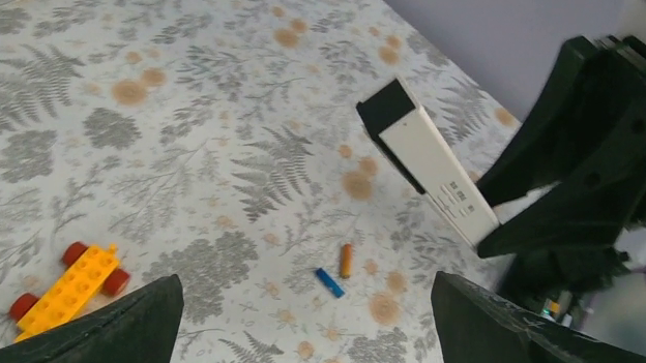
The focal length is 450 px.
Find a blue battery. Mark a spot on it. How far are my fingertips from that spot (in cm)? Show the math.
Where the fingertips would meet: pixel (307, 284), depth ≈ 14.9 cm
Blue battery: pixel (322, 274), depth ≈ 53.3 cm
Ahead = object depth − fingertip depth = 53.3 − 14.9 = 38.4 cm
Right of the fingertips ≈ 1.3 cm
Down from the fingertips ≈ 3.7 cm
Distance = √(ahead² + right² + down²) = √(38.4² + 1.3² + 3.7²) = 38.6 cm
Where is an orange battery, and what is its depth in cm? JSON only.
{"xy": [346, 248], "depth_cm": 56.2}
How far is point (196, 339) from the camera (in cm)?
45.7
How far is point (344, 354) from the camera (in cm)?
50.7
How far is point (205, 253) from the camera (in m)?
0.498
